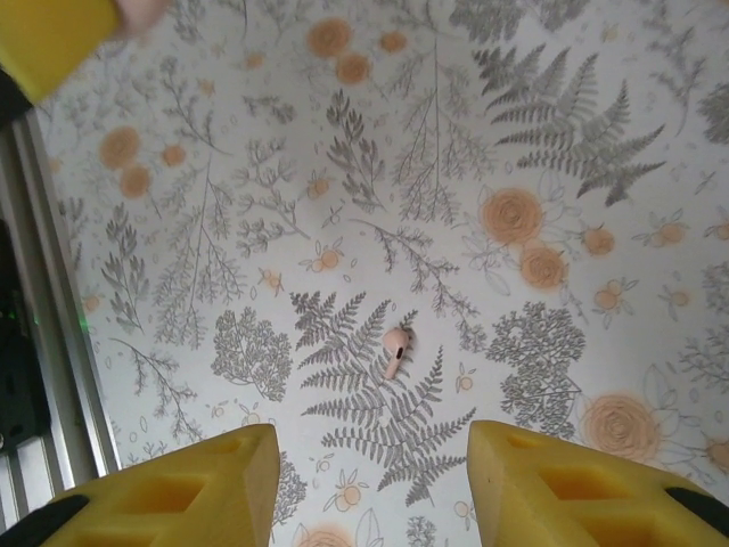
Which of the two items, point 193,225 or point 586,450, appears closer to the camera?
point 586,450

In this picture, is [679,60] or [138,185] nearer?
[679,60]

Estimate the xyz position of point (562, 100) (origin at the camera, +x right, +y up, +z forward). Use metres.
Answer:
(0.140, 0.124, 0.319)

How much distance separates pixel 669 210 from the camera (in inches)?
11.25

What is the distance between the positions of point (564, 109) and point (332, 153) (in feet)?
0.565

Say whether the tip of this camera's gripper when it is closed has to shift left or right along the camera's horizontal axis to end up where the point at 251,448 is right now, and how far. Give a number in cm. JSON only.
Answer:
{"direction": "left", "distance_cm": 2.2}

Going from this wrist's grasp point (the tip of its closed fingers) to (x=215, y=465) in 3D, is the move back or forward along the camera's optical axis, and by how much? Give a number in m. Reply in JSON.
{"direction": "back", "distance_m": 0.021}

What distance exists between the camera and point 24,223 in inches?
14.99

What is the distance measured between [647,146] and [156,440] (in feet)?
1.295

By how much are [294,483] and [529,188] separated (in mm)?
251

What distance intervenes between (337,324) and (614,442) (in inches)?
7.24

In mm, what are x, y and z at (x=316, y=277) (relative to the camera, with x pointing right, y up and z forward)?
(-37, -3, 318)

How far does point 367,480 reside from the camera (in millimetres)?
277

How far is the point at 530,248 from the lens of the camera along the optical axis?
0.971 feet

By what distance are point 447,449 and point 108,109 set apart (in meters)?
0.400

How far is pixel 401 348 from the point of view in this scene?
28.2 centimetres

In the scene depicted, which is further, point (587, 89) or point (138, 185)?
point (138, 185)

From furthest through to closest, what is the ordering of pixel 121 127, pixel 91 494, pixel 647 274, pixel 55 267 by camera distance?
1. pixel 121 127
2. pixel 55 267
3. pixel 647 274
4. pixel 91 494

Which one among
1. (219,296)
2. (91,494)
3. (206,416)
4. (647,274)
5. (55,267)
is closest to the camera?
(91,494)

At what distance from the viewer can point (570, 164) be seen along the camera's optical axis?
0.306 m

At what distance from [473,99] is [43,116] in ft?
1.274

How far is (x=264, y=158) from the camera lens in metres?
0.352

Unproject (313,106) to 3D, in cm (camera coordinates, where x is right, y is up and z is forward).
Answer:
(-4.3, 13.4, 35.6)

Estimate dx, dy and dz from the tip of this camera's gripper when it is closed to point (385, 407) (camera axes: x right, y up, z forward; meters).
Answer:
(0.010, -0.051, 0.193)

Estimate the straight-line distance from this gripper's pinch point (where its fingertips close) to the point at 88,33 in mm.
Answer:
145

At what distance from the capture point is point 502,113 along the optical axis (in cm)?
32.4

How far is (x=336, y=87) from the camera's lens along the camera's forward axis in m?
0.357
